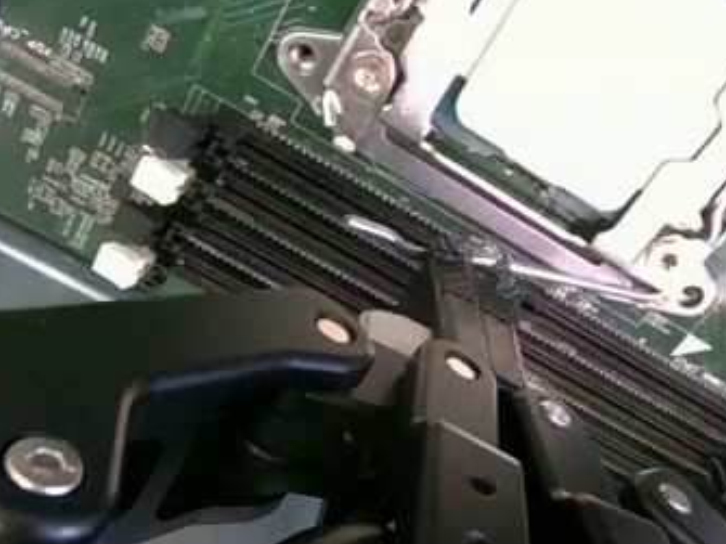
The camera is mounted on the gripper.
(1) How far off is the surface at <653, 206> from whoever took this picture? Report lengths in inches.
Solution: 6.6 inches
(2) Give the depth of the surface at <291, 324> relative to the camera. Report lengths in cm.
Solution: 11.0 centimetres
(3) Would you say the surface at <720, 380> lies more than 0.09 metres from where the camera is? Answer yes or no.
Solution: Yes
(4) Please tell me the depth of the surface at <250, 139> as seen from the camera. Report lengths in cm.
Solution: 17.0 centimetres
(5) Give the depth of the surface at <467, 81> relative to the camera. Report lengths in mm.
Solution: 160 millimetres
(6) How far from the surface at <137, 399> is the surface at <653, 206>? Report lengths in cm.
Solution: 11.6 centimetres
